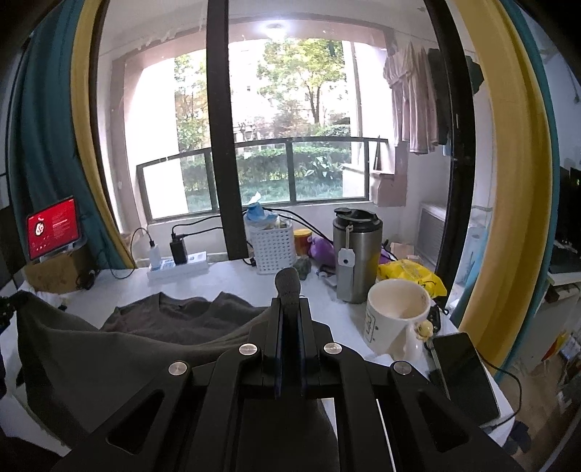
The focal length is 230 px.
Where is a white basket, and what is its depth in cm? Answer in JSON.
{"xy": [273, 246], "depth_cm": 52.6}
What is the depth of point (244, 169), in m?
2.049
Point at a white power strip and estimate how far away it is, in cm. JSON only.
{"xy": [196, 264], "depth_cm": 59.7}
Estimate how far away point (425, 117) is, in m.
0.958
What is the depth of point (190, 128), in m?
1.871
